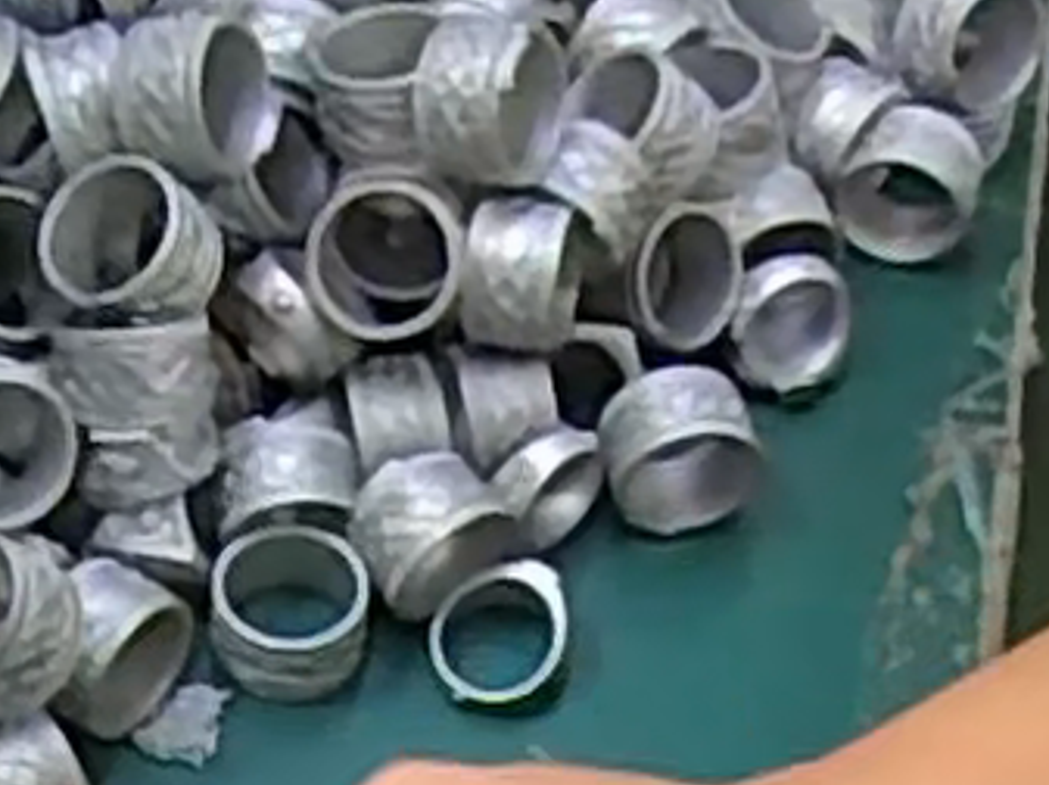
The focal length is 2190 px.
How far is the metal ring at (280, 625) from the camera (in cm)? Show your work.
Endpoints: (289, 524), (289, 704)
Actual size ≈ 3.2 cm
Size in the image = 704 - 524 = 180 px
Distance = focal length * actual size / size in the image = 2190 * 3.2 / 180 = 38.9 cm
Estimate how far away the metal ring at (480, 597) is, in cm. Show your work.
Endpoints: (508, 561), (507, 713)
Actual size ≈ 2.7 cm
Size in the image = sqrt((508 - 507)^2 + (713 - 561)^2) = 152 px
Distance = focal length * actual size / size in the image = 2190 * 2.7 / 152 = 38.9 cm
